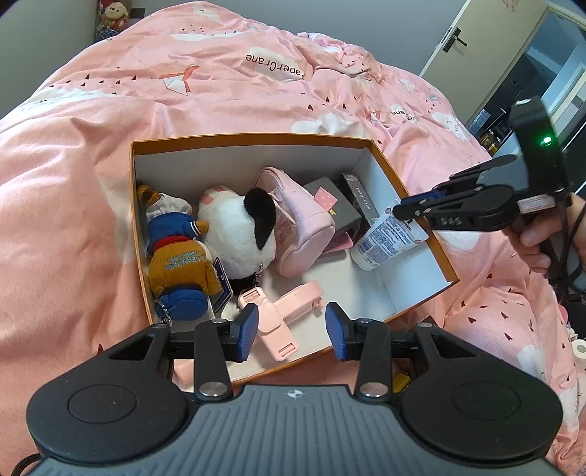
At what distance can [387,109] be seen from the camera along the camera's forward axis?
780 mm

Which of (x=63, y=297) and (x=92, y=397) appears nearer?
(x=92, y=397)

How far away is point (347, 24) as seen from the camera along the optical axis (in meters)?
1.511

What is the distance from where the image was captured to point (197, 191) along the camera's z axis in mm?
292

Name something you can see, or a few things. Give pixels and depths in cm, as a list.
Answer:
- black-and-white plush [238,227]: 24.7 cm
- dark grey case [344,212]: 33.4 cm
- white tube [385,238]: 31.8 cm
- pink quilt [220,73]: 50.7 cm
- brown-and-blue plush [180,253]: 23.3 cm
- orange-rimmed box [253,139]: 26.9 cm

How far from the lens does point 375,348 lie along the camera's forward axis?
0.260 feet

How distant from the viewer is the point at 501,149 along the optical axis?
2567 millimetres

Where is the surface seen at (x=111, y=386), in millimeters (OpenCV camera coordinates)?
(-46, 35, 50)

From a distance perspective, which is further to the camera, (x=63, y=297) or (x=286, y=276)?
(x=286, y=276)

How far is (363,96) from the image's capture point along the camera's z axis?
71.2 cm

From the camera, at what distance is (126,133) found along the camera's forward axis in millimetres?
281

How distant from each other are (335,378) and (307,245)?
0.153m

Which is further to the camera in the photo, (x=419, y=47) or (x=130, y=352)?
(x=419, y=47)

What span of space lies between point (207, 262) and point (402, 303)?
0.253 metres

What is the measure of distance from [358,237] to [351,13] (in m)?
2.031

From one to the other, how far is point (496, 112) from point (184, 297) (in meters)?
5.084

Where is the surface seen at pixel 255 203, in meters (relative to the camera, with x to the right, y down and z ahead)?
(-0.036, -0.038, 0.247)

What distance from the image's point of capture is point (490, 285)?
373 mm
